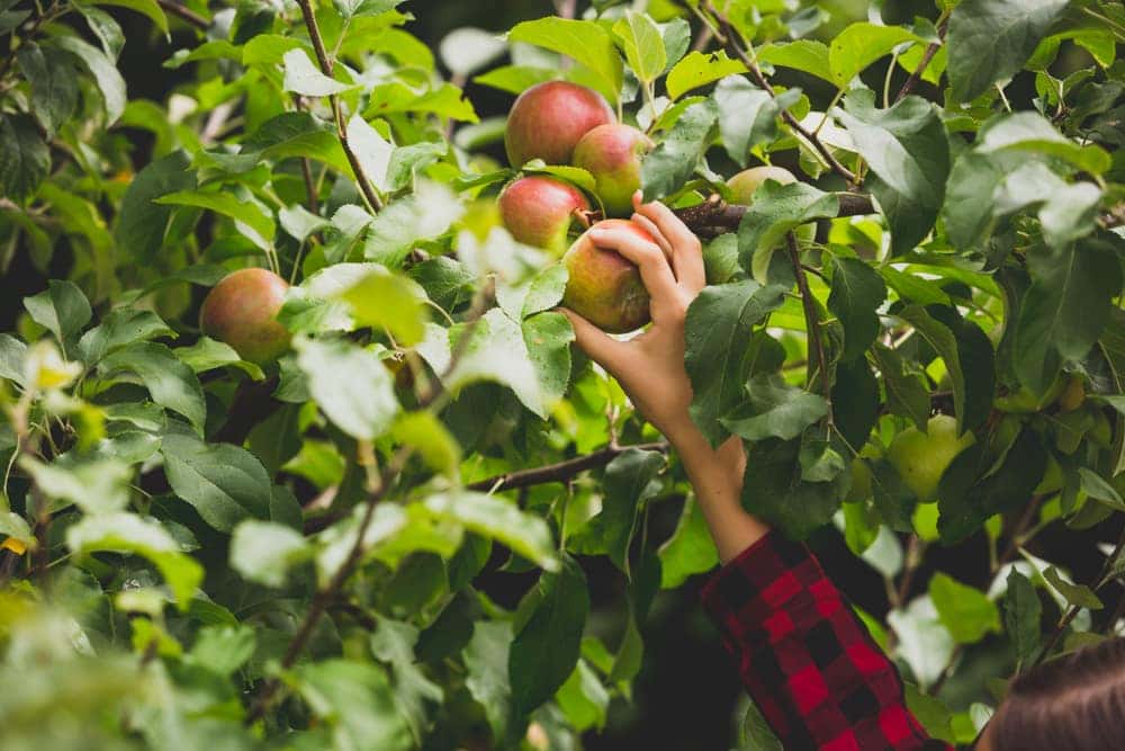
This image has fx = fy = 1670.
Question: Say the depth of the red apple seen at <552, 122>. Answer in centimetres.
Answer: It's roughly 106.9 centimetres from the lens.

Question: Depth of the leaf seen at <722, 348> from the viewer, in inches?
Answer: Close to 37.6 inches.

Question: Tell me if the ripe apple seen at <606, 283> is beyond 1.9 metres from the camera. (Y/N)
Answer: N

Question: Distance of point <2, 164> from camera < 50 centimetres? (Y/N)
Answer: N

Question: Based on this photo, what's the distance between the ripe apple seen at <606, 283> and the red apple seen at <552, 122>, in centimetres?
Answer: ~13.5 centimetres

